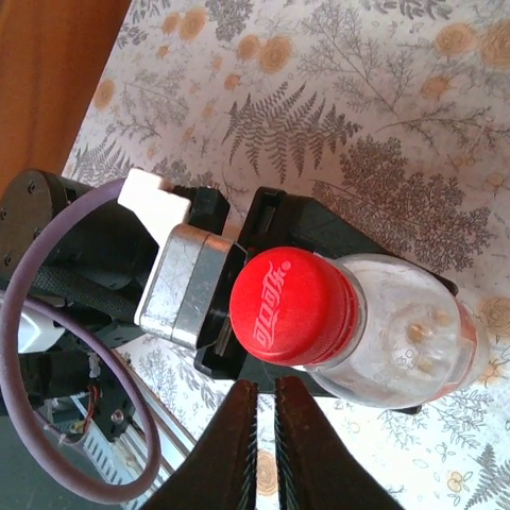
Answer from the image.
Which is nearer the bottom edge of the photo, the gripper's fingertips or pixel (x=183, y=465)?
Pixel (x=183, y=465)
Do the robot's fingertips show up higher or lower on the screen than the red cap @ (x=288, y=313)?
Lower
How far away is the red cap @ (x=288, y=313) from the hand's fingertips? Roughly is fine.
2 cm
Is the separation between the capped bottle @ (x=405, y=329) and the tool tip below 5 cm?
No
